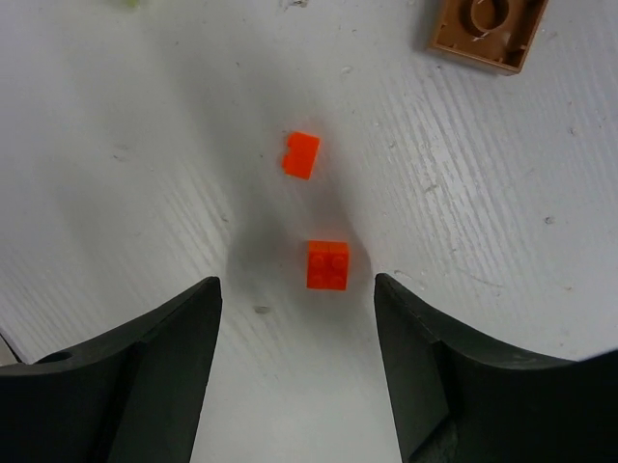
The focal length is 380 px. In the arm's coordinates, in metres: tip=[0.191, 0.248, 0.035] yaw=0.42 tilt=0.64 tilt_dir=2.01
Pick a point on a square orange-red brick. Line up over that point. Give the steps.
Square orange-red brick: at (328, 264)
Going straight down, the gripper lands at: (299, 272)
Error right in the image: about 0.012 m
Error up in the image: about 0.007 m
Image right, in the arm's axes = (cos(yaw), sin(yaw)) = (cos(0.42), sin(0.42)) = (0.913, 0.408)
Image up, in the arm's axes = (-sin(yaw), cos(yaw)) = (-0.408, 0.913)
Move = error right * image right + error up * image up = 0.012 * (0.913, 0.408) + 0.007 * (-0.408, 0.913) = (0.008, 0.011) m
Target = tip + move = (0.191, 0.248) + (0.008, 0.011) = (0.199, 0.259) m
Distance to move = sqrt(0.008^2 + 0.011^2) = 0.014 m
Lined up before moving (within 0.02 m)? 0.014 < 0.02, so yes
